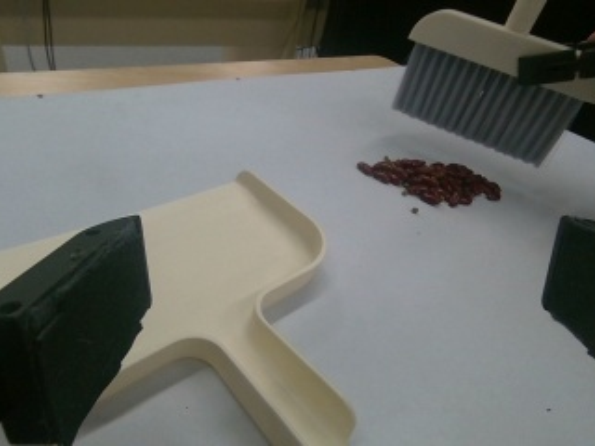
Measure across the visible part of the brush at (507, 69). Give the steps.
True size ~ 15.7 cm
Edge pixels: (410, 31), (585, 101)
Size in pixels = sqrt((585 - 410)**2 + (101 - 31)**2) = 188 px
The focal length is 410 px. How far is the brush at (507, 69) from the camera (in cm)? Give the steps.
Distance = focal length * true size / size in pixels = 410 * 15.7 / 188 = 34.2 cm
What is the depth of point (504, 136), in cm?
36.3
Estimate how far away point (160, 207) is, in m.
0.255
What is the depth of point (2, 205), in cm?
22.9
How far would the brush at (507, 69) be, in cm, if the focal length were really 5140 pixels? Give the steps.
Distance = focal length * true size / size in pixels = 5140 * 15.7 / 188 = 429.2 cm
